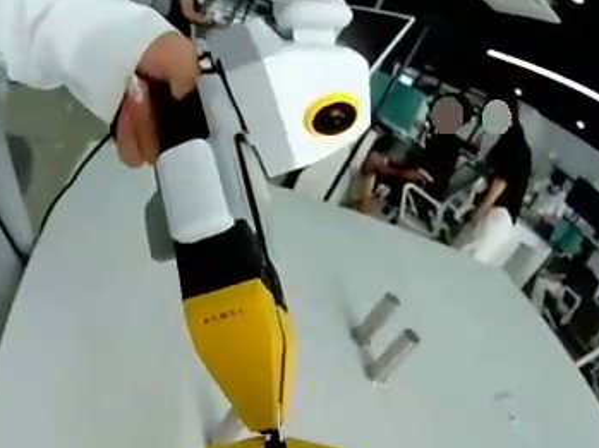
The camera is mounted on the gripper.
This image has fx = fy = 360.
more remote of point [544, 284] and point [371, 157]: Point [544, 284]
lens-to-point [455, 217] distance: 356 cm
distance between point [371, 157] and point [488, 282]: 162 cm
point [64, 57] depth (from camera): 16 cm
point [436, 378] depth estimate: 39 cm
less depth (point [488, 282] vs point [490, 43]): Point [488, 282]
